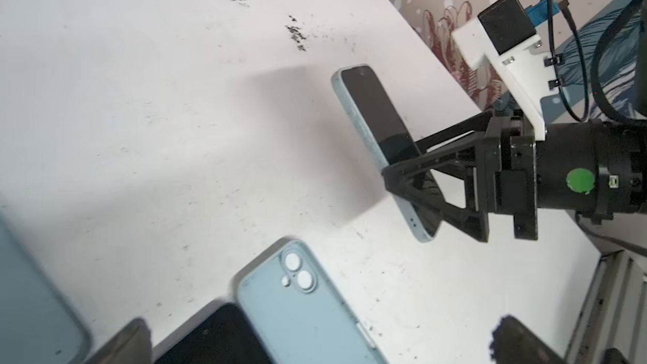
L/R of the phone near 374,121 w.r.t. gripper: Right.
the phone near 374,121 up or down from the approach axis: Down.
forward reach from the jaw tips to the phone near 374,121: 19.9 cm.
